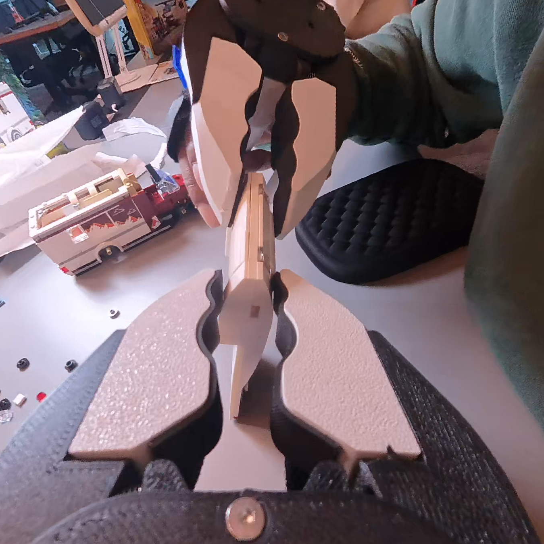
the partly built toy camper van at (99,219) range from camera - 35.4 cm.
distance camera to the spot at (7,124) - 53.6 cm.
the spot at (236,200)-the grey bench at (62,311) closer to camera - The spot at (236,200).
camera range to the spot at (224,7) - 16.8 cm.
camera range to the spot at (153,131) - 61.7 cm.
